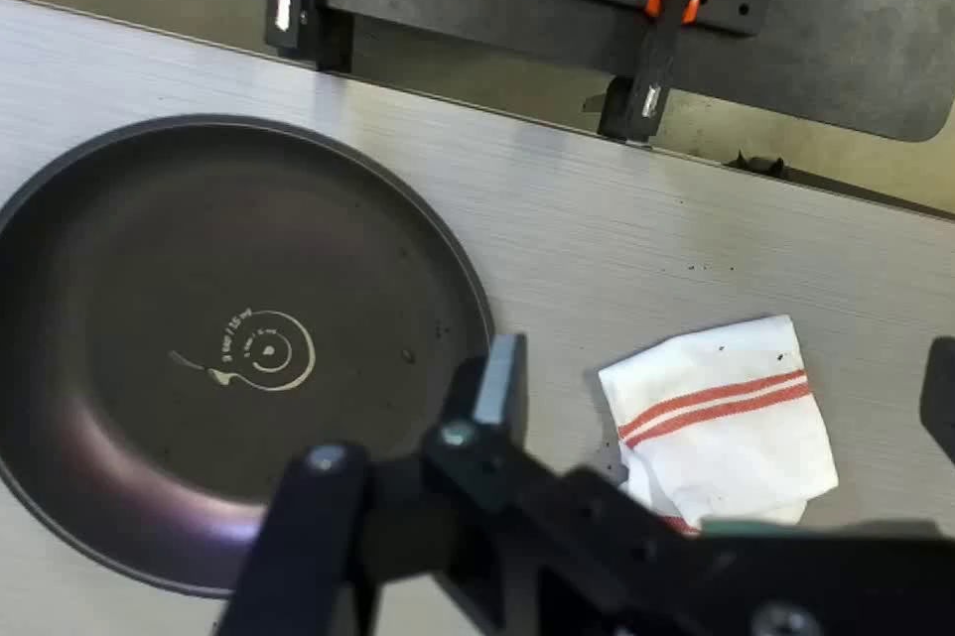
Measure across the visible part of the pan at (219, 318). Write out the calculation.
Physical size ≈ 28.9 cm
Edge pixels: (2, 478), (397, 179)
Size in the image = √((397 − 2)² + (478 − 179)²) = 495 px
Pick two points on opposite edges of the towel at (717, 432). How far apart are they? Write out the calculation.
Physical size ≈ 14.9 cm
Edge pixels: (619, 454), (819, 411)
Size in the image = √((819 − 619)² + (454 − 411)²) = 205 px
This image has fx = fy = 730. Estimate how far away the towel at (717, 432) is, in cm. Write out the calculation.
Depth = focal length × physical size ÷ size in the image = 730 × 14.9 ÷ 205 = 53.1 cm
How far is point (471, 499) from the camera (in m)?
0.105
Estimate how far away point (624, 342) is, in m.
0.526
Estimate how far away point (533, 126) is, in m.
0.482
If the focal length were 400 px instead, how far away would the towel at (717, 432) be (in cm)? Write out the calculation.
Depth = focal length × physical size ÷ size in the image = 400 × 14.9 ÷ 205 = 29.1 cm
